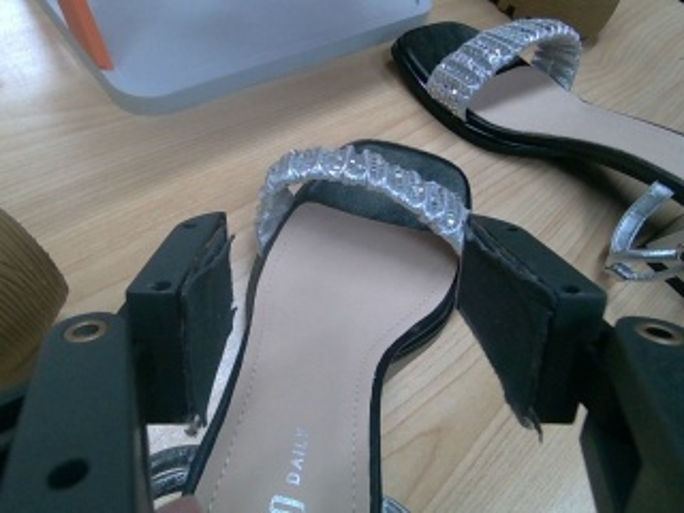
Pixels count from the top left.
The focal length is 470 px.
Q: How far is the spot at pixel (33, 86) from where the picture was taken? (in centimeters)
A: About 23.2cm from the camera.
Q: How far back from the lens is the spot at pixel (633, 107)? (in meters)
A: The spot at pixel (633, 107) sits about 0.344m away.
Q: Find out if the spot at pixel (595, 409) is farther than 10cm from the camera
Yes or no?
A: no
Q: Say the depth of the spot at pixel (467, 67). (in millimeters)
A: Around 264mm.
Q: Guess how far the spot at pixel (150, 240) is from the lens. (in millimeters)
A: It's about 199mm away.
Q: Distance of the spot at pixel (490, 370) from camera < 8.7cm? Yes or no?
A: no
